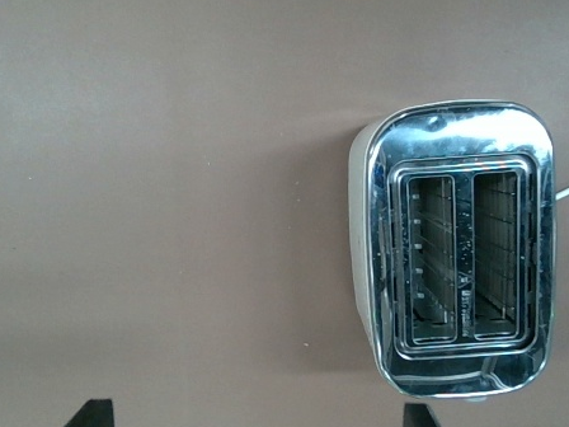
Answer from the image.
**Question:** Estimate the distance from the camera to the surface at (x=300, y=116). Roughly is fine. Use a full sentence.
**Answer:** Measured from the camera, the surface at (x=300, y=116) is 56 centimeters away.

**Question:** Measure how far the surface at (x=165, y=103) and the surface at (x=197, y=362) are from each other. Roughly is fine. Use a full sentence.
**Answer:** Between the surface at (x=165, y=103) and the surface at (x=197, y=362), the distance is 31 centimeters.

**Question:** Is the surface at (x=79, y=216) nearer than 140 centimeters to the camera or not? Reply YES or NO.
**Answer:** YES

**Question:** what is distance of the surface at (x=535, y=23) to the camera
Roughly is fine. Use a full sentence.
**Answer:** The surface at (x=535, y=23) appears at a camera distance of 54 centimeters.

